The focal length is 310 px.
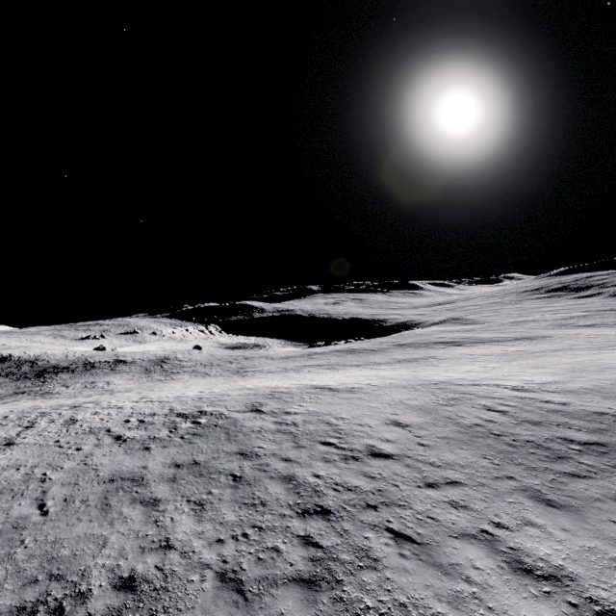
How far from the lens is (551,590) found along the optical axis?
19.2 ft

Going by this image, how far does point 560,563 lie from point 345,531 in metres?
4.55

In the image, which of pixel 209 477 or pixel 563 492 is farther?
pixel 209 477

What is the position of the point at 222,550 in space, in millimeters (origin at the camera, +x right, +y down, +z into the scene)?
(-2093, 5947, 7566)

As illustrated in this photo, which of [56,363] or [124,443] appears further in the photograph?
[56,363]

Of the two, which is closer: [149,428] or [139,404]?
[149,428]

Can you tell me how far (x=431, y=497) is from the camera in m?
8.83

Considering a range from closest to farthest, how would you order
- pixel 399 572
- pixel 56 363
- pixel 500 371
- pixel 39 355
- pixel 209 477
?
pixel 399 572 < pixel 209 477 < pixel 500 371 < pixel 56 363 < pixel 39 355

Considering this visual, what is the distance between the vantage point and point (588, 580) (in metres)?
5.98

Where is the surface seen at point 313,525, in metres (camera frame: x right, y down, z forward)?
(0.14, 5.74, 8.15)

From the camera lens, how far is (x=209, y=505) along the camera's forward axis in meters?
9.31

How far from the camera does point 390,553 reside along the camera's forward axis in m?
7.02

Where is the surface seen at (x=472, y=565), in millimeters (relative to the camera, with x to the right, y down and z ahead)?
(3484, 5466, 6539)

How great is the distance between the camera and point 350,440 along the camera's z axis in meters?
12.8

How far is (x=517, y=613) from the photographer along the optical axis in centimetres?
551

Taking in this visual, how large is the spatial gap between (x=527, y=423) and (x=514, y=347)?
33.9 m

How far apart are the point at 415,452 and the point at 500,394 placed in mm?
8974

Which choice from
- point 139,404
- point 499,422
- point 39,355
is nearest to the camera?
point 499,422

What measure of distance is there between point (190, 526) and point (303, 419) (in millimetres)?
7946

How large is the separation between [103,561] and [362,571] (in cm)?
625

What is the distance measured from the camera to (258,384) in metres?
29.3

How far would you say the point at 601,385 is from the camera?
55.6 feet

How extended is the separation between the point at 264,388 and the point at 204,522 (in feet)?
56.9
